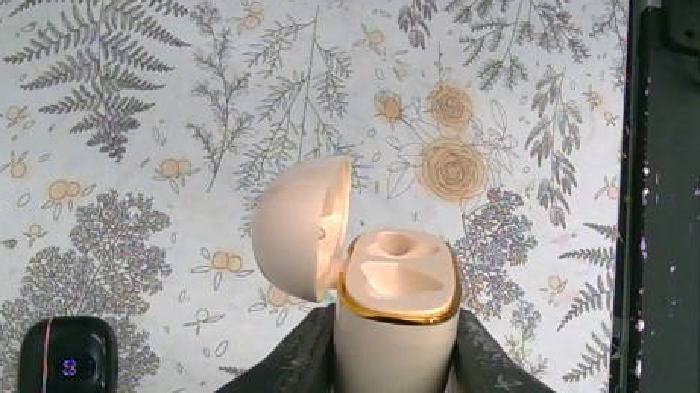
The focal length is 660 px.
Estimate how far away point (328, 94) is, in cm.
39.6
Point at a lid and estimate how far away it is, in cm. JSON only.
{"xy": [301, 208], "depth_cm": 11.3}
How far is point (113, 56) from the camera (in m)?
0.379
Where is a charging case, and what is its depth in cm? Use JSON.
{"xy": [390, 276], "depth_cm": 11.3}
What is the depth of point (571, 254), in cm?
39.7
